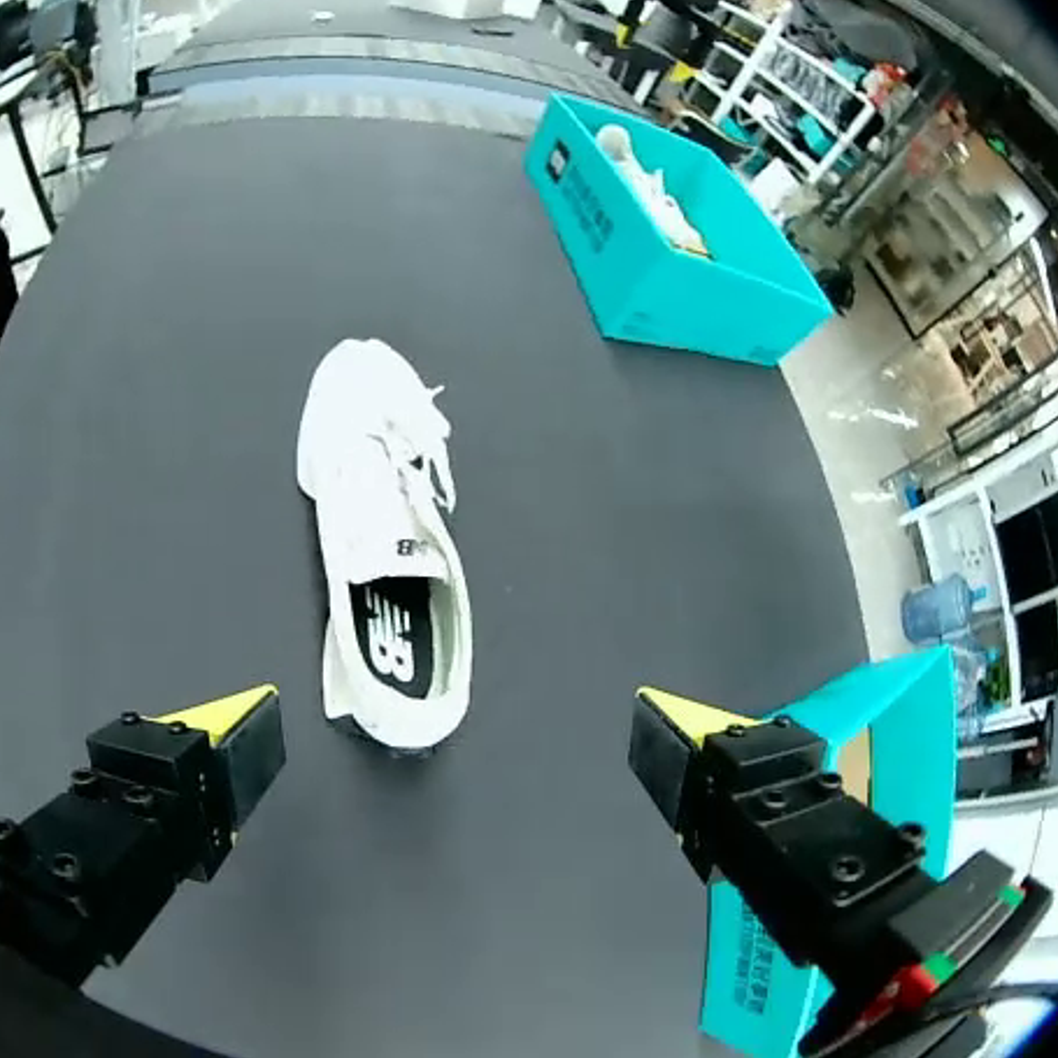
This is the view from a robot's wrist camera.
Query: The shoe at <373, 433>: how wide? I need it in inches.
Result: 2.8 in
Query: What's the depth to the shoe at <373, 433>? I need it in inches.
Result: 11.7 in
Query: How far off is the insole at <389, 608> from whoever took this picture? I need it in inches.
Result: 12.0 in
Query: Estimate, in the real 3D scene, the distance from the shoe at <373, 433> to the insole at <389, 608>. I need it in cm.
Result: 11.0 cm
